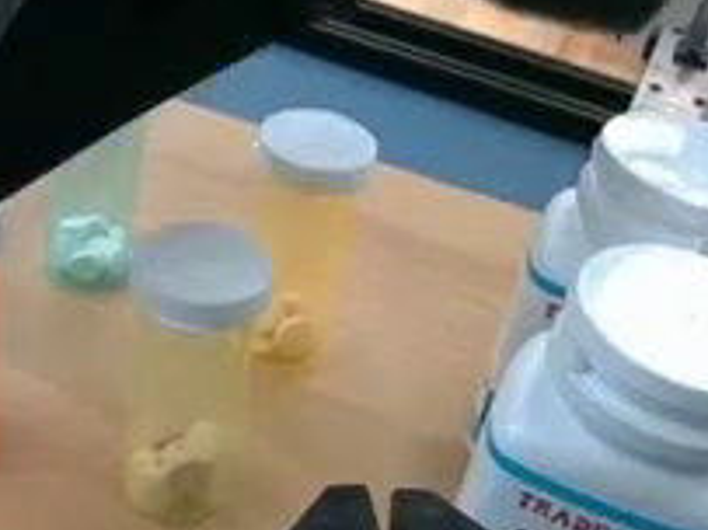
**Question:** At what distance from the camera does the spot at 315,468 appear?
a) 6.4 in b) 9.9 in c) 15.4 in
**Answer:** b

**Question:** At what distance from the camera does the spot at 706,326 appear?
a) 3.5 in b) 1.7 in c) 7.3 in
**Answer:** c

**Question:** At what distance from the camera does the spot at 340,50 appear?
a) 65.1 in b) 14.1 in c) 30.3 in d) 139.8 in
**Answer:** c

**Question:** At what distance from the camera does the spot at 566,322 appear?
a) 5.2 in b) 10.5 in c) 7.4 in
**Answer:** c

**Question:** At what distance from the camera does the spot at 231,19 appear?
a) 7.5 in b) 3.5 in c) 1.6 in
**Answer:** a

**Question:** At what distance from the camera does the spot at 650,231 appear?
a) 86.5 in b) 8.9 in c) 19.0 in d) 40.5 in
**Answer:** b

